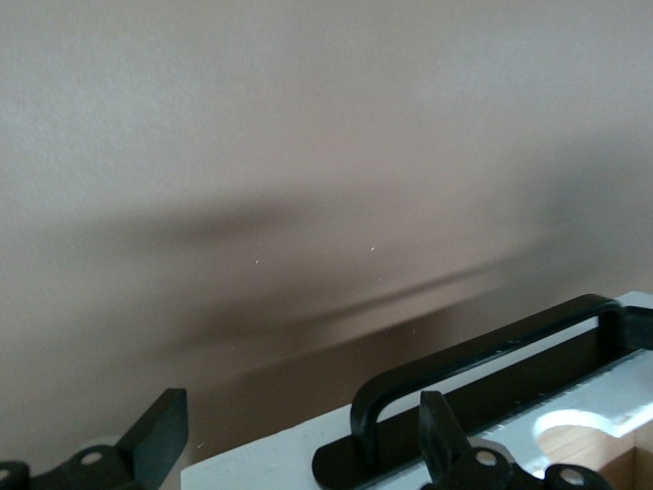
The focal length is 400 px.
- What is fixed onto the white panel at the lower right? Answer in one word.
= Handle
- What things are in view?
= There is a black handle on a white panel, a bit of light wood, a plain brownish-grey surface and your black gripper fingers.
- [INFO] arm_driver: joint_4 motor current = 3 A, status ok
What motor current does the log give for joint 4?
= The log gives a motor current of 3 A for joint 4.
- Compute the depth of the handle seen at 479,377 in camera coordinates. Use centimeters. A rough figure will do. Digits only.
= 21
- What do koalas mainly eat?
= Eucalyptus leaves
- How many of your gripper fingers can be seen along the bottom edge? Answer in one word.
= Two
